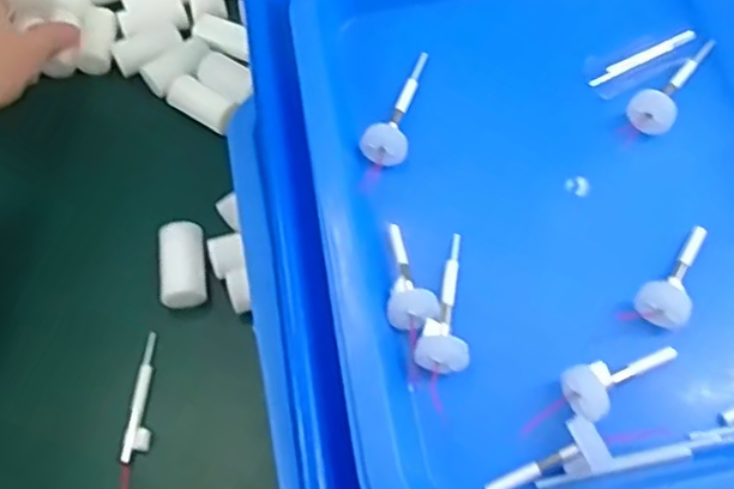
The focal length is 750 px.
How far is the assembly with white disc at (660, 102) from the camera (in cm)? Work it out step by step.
Edges: (626, 112), (714, 45)
Real size ≈ 5.3 cm
Size in the image = √((714 − 626)² + (112 − 45)²) = 111 px
Distance = focal length × real size ÷ size in the image = 750 × 5.3 ÷ 111 = 35.8 cm
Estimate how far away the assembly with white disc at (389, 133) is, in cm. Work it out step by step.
Edges: (419, 54), (394, 166)
Real size ≈ 5.4 cm
Size in the image = √((419 − 394)² + (166 − 54)²) = 115 px
Distance = focal length × real size ÷ size in the image = 750 × 5.4 ÷ 115 = 35.2 cm
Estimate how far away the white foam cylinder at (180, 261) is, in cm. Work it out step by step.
Edges: (180, 221), (183, 311)
Real size ≈ 4.5 cm
Size in the image = √((183 − 180)² + (311 − 221)²) = 90 px
Distance = focal length × real size ÷ size in the image = 750 × 4.5 ÷ 90 = 37.5 cm
